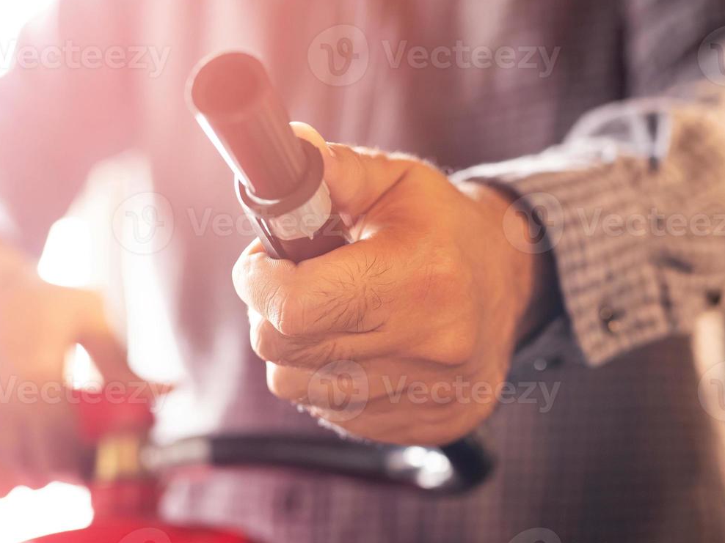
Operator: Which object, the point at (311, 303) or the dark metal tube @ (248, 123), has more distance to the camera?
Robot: point at (311, 303)
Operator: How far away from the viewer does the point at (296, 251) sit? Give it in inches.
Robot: 15.5
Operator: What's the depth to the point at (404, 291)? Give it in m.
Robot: 0.433
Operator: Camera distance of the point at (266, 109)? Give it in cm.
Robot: 32.7
